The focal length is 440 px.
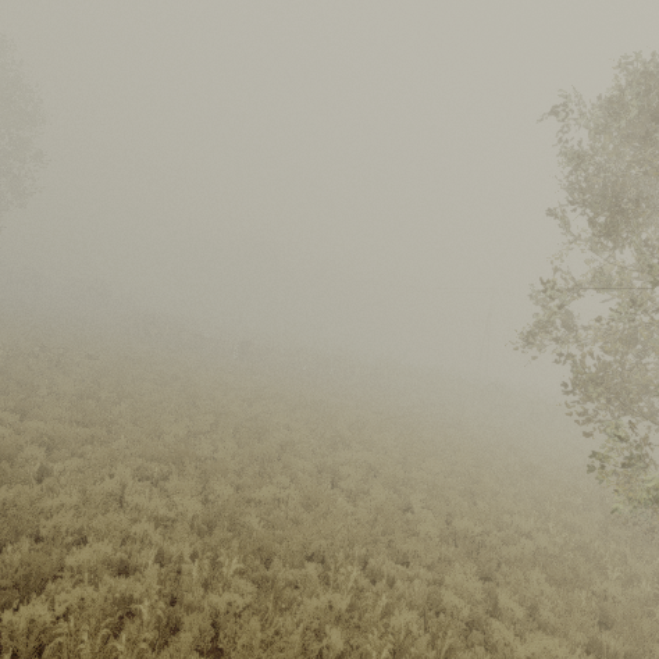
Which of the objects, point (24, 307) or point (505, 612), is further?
point (24, 307)

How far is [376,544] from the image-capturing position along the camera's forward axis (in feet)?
30.7

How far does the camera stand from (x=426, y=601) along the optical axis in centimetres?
712

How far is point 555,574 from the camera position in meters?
8.39

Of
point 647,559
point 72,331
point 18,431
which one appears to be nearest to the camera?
point 647,559

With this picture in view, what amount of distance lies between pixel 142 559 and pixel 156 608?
1.68 meters

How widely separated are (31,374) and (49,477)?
8898 millimetres

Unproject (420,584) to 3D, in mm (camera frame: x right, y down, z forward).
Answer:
(1561, 4282, 7453)

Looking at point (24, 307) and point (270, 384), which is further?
point (24, 307)

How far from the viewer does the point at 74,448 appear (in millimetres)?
11303

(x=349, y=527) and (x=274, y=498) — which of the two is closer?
(x=349, y=527)

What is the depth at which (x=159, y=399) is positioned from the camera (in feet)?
54.7

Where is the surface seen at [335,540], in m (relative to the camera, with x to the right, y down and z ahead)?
(0.16, 3.96, 8.48)

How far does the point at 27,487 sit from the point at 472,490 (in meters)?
11.0

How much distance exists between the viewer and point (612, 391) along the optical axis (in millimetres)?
9733

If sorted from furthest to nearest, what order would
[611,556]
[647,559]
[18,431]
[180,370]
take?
[180,370]
[18,431]
[647,559]
[611,556]

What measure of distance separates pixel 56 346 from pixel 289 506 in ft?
59.5

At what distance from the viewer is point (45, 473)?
403 inches

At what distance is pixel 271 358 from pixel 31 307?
71.9ft

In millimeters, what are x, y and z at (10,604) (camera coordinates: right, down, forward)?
(-4027, 3505, 6181)

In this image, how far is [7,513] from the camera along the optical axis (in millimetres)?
8090

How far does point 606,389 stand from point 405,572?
5843 millimetres
